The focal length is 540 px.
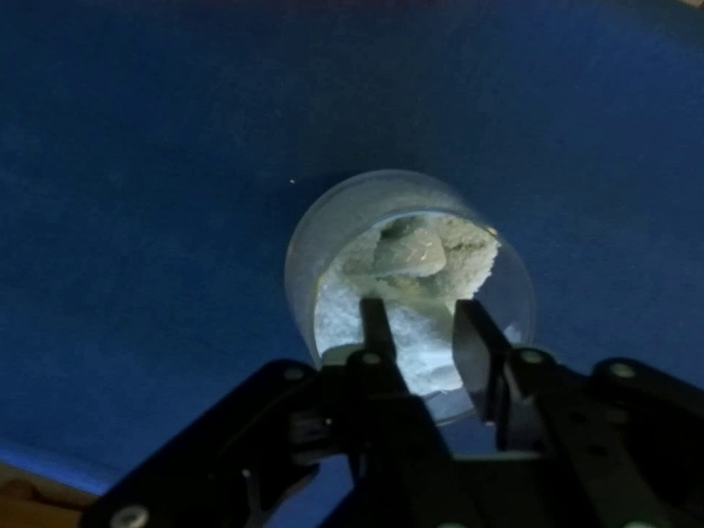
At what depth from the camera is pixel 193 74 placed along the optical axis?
0.798 ft

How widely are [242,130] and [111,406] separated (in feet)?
0.527

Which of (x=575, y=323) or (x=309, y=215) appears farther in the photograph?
(x=575, y=323)

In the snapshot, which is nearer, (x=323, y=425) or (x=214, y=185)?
(x=323, y=425)

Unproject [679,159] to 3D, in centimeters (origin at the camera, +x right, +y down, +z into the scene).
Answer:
(15.4, -4.9, 26.2)

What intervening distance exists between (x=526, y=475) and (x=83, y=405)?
0.841ft

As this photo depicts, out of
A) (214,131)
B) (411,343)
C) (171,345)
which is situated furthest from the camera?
(171,345)

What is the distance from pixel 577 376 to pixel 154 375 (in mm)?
217

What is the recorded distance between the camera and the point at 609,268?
0.276 meters

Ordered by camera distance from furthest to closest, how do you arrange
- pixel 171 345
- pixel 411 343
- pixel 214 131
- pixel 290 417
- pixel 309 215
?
1. pixel 171 345
2. pixel 214 131
3. pixel 309 215
4. pixel 411 343
5. pixel 290 417

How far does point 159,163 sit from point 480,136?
0.152 m

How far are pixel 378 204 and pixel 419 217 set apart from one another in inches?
0.58

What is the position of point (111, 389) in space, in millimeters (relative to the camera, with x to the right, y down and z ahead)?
(-127, 66, 277)

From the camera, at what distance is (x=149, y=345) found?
0.895 feet

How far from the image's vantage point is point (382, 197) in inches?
7.60

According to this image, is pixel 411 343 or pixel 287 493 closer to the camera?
pixel 287 493

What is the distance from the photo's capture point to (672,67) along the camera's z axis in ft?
0.823

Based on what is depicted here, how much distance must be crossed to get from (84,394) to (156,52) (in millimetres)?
177

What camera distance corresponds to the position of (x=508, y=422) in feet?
0.415

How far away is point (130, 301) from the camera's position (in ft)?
0.876

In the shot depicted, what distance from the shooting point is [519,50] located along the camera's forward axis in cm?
24.6

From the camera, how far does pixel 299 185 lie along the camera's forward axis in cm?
25.8

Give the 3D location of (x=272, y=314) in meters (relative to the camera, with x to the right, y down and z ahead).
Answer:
(-0.041, 0.026, 0.272)
